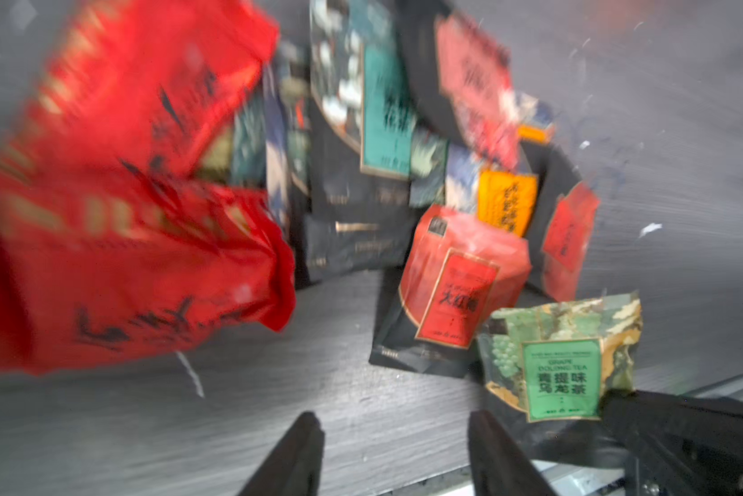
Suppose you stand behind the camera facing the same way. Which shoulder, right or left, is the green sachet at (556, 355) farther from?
Left.
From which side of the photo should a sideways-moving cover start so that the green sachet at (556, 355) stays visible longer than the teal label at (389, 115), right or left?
Left.
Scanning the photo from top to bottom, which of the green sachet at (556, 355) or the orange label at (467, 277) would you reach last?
The green sachet.
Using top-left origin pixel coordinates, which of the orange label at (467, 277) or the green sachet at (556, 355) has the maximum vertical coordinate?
The green sachet.
